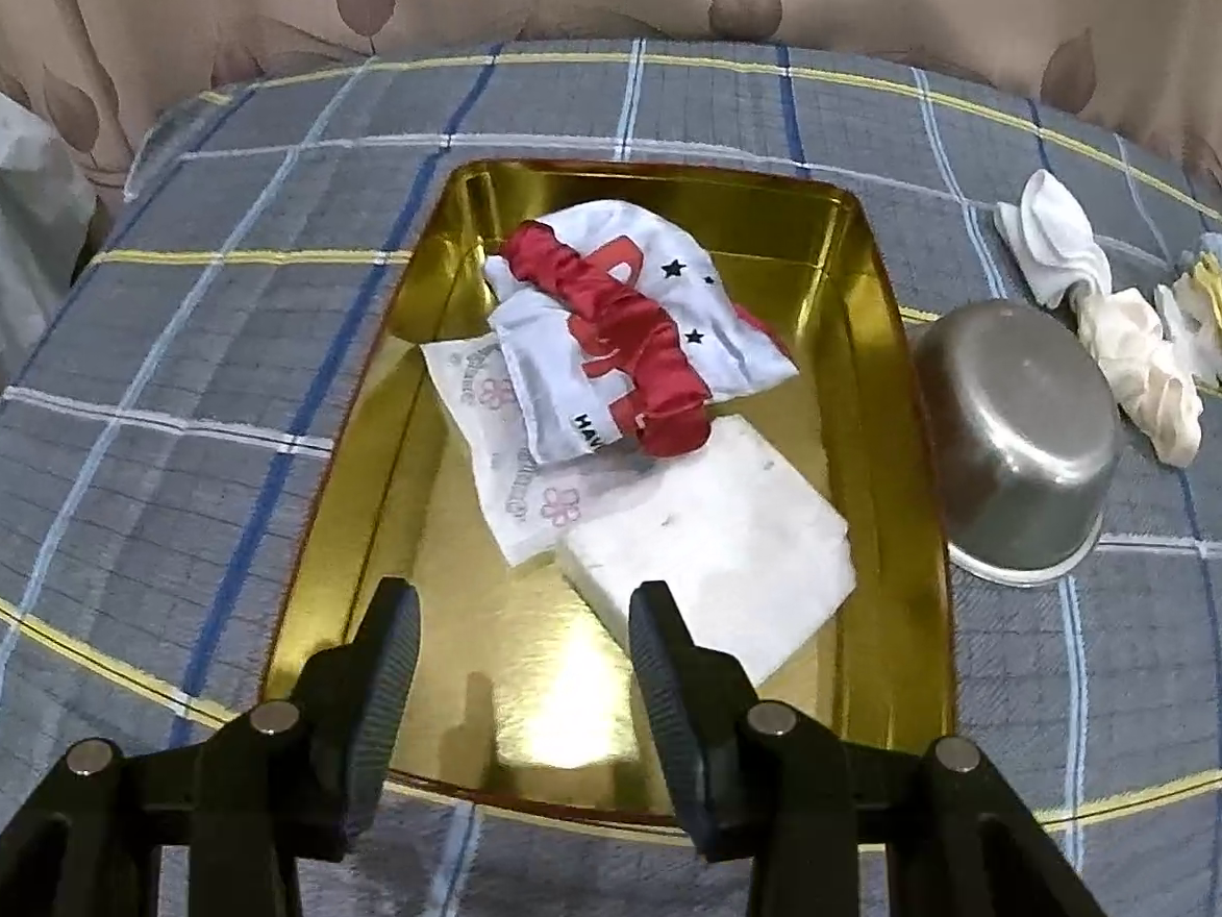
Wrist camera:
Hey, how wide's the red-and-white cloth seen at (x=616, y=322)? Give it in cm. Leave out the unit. 7.8
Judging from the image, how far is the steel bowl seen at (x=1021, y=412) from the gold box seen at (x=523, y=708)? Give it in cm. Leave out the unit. 19.6
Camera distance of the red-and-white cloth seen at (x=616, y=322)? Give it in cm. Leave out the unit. 19.9
